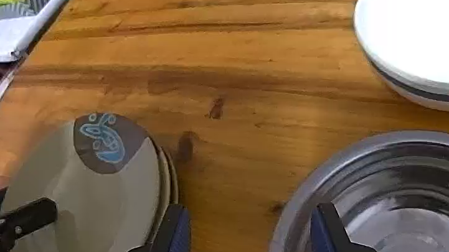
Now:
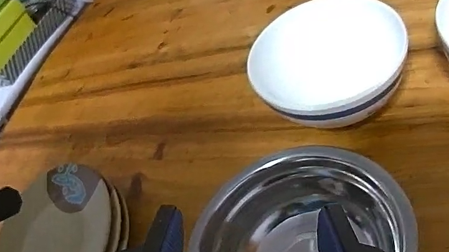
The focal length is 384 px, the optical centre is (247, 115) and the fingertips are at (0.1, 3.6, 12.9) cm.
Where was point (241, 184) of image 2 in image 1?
[345, 166]
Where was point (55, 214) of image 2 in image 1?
[84, 173]
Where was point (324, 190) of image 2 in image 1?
[437, 186]
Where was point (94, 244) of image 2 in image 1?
[135, 219]
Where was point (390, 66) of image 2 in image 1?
out of view
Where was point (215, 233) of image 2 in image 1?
[307, 224]
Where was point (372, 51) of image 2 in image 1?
out of view
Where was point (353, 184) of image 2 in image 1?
out of view
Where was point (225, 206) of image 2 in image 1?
[322, 189]
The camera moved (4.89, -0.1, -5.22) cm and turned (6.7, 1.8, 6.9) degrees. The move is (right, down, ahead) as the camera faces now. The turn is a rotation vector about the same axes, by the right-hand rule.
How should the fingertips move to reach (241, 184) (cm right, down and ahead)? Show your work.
Same point in image 1: (345, 166)
Lens distortion: small
With the camera's turn undone = (345, 166) rotated by (-6.7, -1.8, -6.9) degrees = (342, 200)
Disparity in x = 342 - 241 = 101 px
Pixels from centre = 342 - 247 = 95 px
Depth = (focal length * move right - pixels from centre * move ahead) / disparity = (384 * 4.89 - 95 * (-5.22)) / 101 = (1877.76 - (-495.9)) / 101 = 2373.66 / 101 = 23.5 cm
Right of the camera = (x - centre x) * depth / focal length = (241 - 247) * 23.5 / 384 = -0.4 cm
Down from the camera = (y - centre y) * depth / focal length = (184 - 115) * 23.5 / 384 = 4.2 cm
From the fingertips = (right, down, depth) - fingertips = (-0.4, 4.2, 23.5) - (0.1, 3.6, 12.9) = (-0.5, 0.6, 10.6) cm
Would closing now pinch that exact spot? no
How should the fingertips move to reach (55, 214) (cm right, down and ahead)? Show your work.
Same point in image 1: (84, 173)
Lens distortion: too large to triangulate
Depth ≈ 30.9 cm
Right of the camera ≈ -17.4 cm
Down from the camera ≈ 9.0 cm
From the fingertips = (right, down, depth) - fingertips = (-17.4, 9.0, 30.9) - (0.1, 3.6, 12.9) = (-17.5, 5.4, 18.0) cm
Would closing now pinch that exact spot? no
